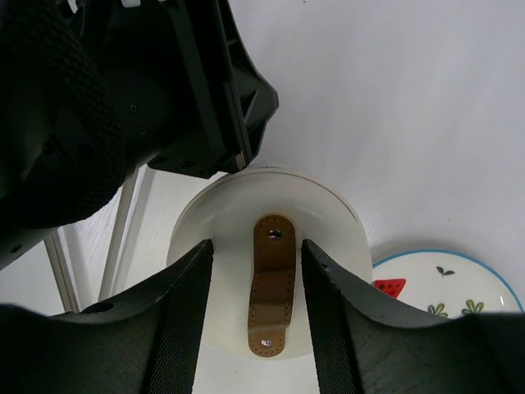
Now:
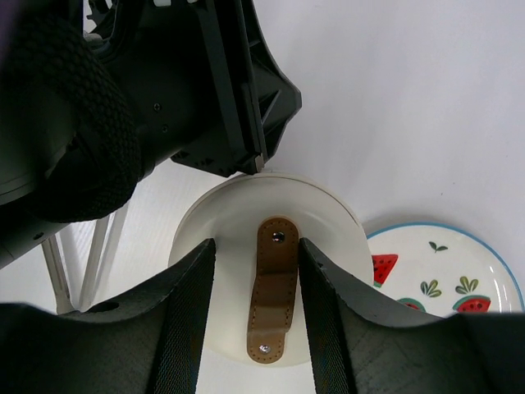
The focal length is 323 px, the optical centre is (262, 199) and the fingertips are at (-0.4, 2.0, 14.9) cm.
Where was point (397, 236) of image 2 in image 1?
[405, 262]
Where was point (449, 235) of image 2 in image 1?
[456, 260]
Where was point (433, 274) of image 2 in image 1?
[440, 298]
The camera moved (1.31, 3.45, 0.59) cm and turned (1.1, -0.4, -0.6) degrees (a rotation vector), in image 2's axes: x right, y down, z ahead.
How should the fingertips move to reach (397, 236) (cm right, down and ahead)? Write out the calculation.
Match in image 1: (405, 262)
Lens distortion: small
Without the rotation = (405, 262) rotated by (-1.1, 0.4, 0.6) degrees = (408, 270)
Parallax in y = 270 - 236 = 34 px
Pixels from centre = 270 - 199 = 71 px
Depth = (focal length * move down - pixels from centre * move ahead) / parallax = (323 * 3.45 - 71 * 0.59) / 34 = (1114.35 - 41.89) / 34 = 1072.46 / 34 = 31.5 cm
Right of the camera = (x - centre x) * depth / focal length = (397 - 262) * 31.5 / 323 = 13.2 cm
Down from the camera = (y - centre y) * depth / focal length = (236 - 199) * 31.5 / 323 = 3.6 cm
From the fingertips = (right, down, depth) - fingertips = (13.2, 3.6, 31.5) - (-0.4, 2.0, 14.9) = (13.6, 1.6, 16.6) cm
Is that point where the fingertips would close? no
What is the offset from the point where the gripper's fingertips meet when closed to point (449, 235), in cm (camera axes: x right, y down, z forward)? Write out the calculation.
Match in image 1: (456, 260)
Lens distortion: small
Without the rotation = (456, 260) rotated by (-1.1, 0.4, 0.6) degrees = (459, 269)
Parallax in y = 269 - 235 = 34 px
Pixels from centre = 269 - 199 = 70 px
Depth = (focal length * move down - pixels from centre * move ahead) / parallax = (323 * 3.45 - 70 * 0.59) / 34 = (1114.35 - 41.3) / 34 = 1073.05 / 34 = 31.6 cm
Right of the camera: about 18.6 cm
Down from the camera: about 3.5 cm
From the fingertips = (right, down, depth) - fingertips = (18.6, 3.5, 31.6) - (-0.4, 2.0, 14.9) = (19.0, 1.5, 16.7) cm
Is that point where the fingertips would close? no
